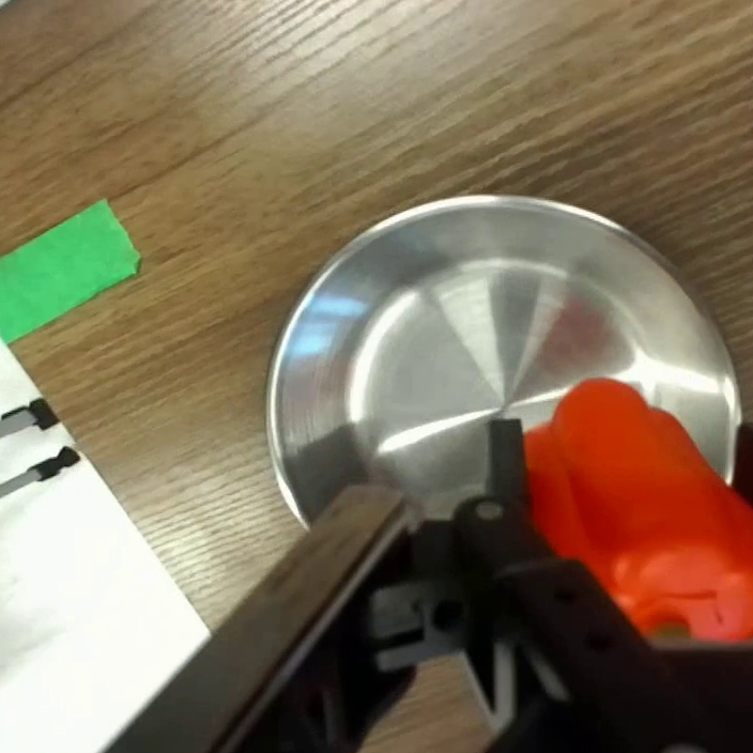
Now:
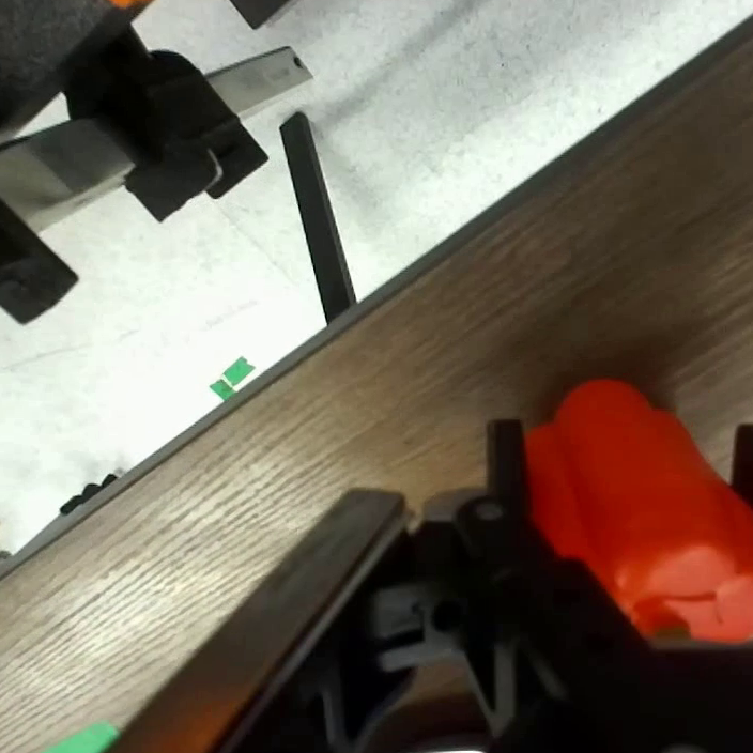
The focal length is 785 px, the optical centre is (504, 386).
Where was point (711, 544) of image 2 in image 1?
moved
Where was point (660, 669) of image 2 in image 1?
on the gripper
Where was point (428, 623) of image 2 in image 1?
on the gripper
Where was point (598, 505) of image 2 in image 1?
moved
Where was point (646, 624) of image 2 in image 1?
moved
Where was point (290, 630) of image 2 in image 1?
on the gripper
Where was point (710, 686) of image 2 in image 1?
on the gripper
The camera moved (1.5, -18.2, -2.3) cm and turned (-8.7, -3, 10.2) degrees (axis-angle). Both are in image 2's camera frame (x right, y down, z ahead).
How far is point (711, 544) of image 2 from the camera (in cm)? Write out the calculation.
Match in image 1: it moved, so can't triangulate
Depth ≈ 13.0 cm
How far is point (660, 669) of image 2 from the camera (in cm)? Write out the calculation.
Match in image 1: it moves with the camera, so can't triangulate
Depth ≈ 8.3 cm
